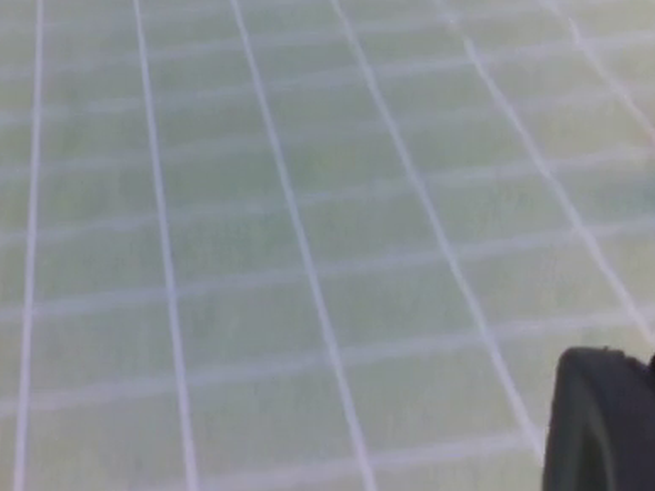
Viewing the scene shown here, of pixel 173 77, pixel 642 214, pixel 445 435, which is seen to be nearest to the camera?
pixel 445 435

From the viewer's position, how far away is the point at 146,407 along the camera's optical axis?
0.304m

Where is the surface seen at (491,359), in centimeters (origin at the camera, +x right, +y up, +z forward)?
(5.0, -3.5, 31.8)

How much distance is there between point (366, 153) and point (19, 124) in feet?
0.481

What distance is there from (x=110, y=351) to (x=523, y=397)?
126mm

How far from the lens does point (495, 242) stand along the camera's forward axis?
36.0cm

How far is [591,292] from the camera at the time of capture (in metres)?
0.341

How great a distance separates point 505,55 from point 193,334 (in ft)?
0.683

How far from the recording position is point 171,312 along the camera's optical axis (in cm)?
33.4

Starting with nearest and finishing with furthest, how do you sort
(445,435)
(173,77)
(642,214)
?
(445,435) → (642,214) → (173,77)

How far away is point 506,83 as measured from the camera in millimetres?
437

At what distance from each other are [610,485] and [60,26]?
443 millimetres

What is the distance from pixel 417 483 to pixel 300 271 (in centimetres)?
9.2

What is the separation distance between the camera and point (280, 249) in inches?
14.09

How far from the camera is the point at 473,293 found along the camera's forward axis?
13.40 inches

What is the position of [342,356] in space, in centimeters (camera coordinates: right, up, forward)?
(0.5, -3.4, 32.0)

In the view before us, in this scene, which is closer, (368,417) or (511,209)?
(368,417)

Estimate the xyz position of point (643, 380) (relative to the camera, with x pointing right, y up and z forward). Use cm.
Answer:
(3.1, -1.3, 10.5)

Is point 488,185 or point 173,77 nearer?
point 488,185

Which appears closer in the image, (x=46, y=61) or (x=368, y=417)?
(x=368, y=417)

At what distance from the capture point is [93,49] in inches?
18.35

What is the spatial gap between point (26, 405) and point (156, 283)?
2.47 inches

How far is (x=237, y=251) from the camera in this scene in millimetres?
357
